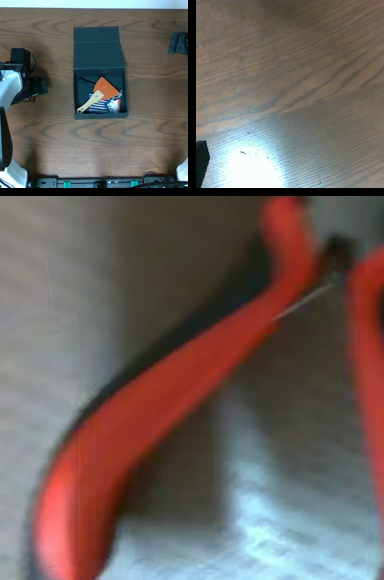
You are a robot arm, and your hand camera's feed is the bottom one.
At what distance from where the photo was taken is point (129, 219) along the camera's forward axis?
109 mm

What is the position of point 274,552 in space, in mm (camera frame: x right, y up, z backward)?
(15, -30, -118)

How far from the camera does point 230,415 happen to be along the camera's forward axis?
113 millimetres

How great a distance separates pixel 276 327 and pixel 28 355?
0.141ft

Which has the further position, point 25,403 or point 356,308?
point 25,403

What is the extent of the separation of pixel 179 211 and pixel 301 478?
0.048 m

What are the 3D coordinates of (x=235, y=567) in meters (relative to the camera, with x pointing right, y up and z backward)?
(0.008, -0.033, -0.121)

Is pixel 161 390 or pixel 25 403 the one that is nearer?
pixel 161 390

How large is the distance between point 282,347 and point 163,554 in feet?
0.151

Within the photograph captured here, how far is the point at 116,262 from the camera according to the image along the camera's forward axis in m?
0.112

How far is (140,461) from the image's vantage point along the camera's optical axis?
0.396 feet

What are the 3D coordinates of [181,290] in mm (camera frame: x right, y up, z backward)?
(-1, 16, -110)

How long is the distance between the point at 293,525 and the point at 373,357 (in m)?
0.038

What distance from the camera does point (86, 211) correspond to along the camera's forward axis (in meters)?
0.111

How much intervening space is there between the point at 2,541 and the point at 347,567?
2.54 inches

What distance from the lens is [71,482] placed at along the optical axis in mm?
111

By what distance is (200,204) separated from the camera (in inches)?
4.14

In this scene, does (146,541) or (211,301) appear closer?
(211,301)

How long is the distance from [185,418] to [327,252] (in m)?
0.039

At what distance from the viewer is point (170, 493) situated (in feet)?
0.396

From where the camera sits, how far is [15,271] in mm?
118
